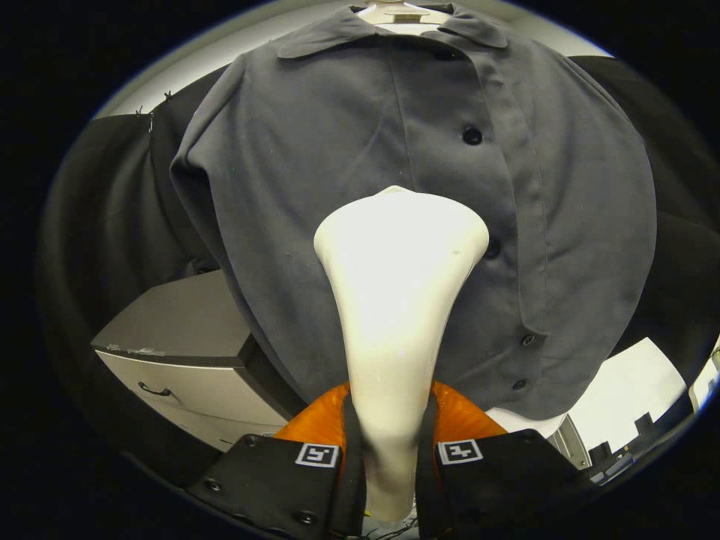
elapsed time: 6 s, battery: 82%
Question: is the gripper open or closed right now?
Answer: it's closed around a white object.

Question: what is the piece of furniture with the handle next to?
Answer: it's next to the hanging dark grey garment, on its left side.

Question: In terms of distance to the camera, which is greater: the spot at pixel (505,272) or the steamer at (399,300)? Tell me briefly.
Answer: The spot at pixel (505,272) is deeper.

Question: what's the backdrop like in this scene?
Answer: there are black curtains hanging in front of a pale wall.

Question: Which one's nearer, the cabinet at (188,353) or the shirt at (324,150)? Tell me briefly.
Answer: I'd say the shirt.

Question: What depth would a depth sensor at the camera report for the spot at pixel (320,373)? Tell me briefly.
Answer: It's 202 mm away.

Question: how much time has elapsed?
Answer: 6 seconds have elapsed.

